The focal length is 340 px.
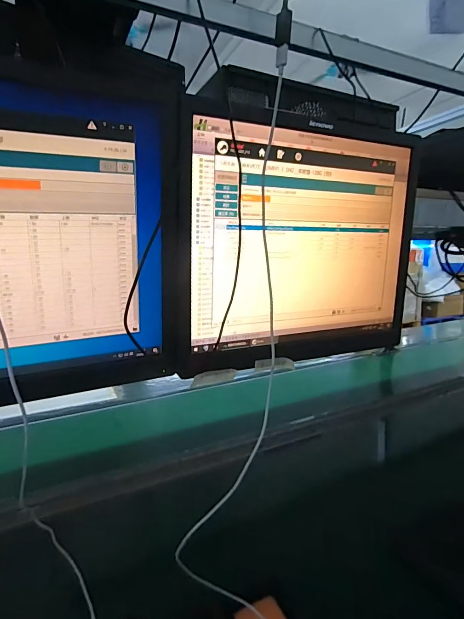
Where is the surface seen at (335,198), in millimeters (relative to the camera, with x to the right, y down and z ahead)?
(138, -151, 464)

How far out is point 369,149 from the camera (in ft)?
1.55

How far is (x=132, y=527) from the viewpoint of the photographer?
2.851 feet

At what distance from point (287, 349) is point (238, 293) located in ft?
0.37

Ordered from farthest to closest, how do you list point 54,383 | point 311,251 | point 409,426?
point 409,426
point 311,251
point 54,383

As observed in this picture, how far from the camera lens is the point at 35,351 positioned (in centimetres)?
34.3

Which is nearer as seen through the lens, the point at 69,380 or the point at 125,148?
the point at 125,148

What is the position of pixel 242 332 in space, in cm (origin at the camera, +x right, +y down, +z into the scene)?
(1.2, 2.8, 44.5)

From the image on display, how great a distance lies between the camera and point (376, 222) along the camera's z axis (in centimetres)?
50.6

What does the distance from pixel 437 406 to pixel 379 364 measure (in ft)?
1.55

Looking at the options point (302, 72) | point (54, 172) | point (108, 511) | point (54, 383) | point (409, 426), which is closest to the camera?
point (54, 172)

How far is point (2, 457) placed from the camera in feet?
4.11

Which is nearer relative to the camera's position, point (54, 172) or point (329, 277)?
point (54, 172)

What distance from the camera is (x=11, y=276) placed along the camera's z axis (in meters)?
0.32

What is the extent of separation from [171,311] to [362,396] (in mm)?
1987

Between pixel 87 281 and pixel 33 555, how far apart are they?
0.73m

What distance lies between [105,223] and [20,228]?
7.8 cm

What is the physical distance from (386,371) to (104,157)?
6.786ft

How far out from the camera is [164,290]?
0.39 metres

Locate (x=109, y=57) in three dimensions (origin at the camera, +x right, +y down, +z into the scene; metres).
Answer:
(-0.171, -0.352, 0.446)

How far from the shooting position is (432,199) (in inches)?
25.09

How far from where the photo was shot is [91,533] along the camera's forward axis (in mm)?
811

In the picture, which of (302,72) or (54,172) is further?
(302,72)
